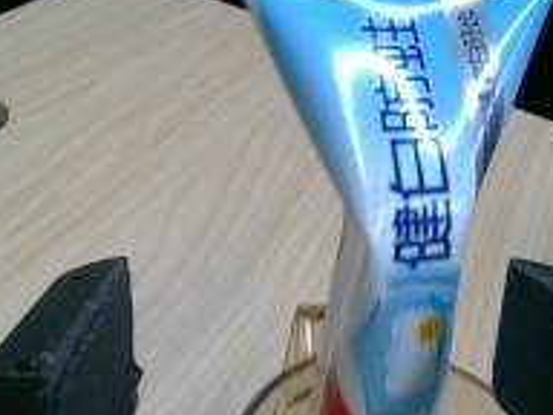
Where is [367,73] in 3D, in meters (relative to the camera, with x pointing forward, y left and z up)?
(0.105, -0.015, 0.022)

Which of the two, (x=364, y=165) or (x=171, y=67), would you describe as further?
(x=171, y=67)

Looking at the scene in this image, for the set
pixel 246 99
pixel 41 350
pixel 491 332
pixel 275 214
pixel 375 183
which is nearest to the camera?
pixel 41 350

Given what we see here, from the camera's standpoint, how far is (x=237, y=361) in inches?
10.44

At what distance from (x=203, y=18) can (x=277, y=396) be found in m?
0.424

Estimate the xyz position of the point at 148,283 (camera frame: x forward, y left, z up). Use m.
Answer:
(0.293, 0.061, -0.036)

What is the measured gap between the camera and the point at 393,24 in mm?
110

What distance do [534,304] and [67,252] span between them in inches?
9.89

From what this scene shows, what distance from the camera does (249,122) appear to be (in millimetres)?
408

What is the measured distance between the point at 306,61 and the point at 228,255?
216 mm

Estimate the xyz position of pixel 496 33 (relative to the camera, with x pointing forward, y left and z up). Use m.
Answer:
(0.112, -0.038, 0.030)

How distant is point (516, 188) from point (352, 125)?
325 millimetres

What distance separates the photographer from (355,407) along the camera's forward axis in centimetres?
10.7

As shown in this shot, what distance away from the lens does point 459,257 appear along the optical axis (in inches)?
3.96

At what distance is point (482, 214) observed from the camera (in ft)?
1.223

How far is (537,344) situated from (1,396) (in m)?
0.073

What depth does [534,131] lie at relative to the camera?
449 mm

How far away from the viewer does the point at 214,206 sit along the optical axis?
34.2 cm

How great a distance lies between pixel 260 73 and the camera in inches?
18.12

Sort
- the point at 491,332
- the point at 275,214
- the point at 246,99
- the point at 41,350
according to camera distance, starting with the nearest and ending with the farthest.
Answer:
the point at 41,350, the point at 491,332, the point at 275,214, the point at 246,99

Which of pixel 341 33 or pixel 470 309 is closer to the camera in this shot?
pixel 341 33

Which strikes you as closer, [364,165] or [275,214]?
[364,165]

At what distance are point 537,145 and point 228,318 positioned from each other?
0.269m
